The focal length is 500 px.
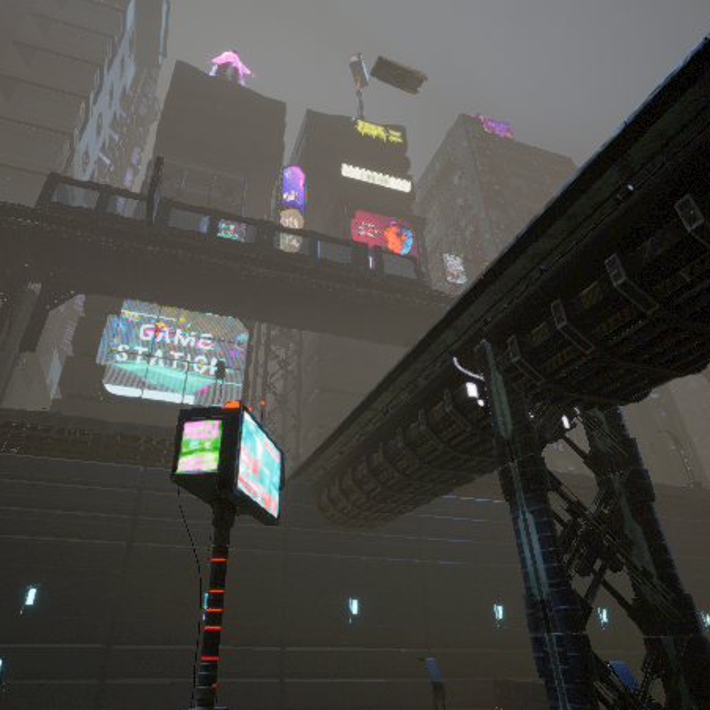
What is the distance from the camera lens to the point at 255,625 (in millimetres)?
19220

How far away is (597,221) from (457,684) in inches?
750

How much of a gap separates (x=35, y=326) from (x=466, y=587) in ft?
78.8

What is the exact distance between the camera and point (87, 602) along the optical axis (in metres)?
17.5

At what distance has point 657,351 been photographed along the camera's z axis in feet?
30.6

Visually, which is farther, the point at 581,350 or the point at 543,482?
the point at 543,482

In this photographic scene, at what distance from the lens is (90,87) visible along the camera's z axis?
4995 centimetres

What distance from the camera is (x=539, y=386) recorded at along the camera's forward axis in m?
10.7

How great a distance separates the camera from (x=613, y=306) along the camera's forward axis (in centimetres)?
883

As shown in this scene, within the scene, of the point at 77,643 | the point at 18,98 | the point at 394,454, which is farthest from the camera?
the point at 18,98

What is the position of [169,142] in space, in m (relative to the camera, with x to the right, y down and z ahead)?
(-17.34, -19.86, 44.18)

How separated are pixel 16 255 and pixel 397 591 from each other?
24873 millimetres

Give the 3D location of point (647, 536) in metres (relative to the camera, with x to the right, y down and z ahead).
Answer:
(5.78, 3.54, 10.90)

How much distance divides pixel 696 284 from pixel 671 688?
6.80 meters

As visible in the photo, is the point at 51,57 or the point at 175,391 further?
the point at 51,57

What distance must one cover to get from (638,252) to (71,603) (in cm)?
1966

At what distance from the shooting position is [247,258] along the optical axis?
2728 cm

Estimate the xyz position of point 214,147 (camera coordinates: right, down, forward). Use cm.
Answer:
(-1321, -1960, 4495)

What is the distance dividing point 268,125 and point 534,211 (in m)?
30.5

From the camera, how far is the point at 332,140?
51.7 meters

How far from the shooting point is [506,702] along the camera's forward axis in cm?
2057

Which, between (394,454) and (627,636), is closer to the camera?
(394,454)

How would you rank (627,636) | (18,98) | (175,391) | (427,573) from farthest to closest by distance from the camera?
(18,98), (175,391), (627,636), (427,573)
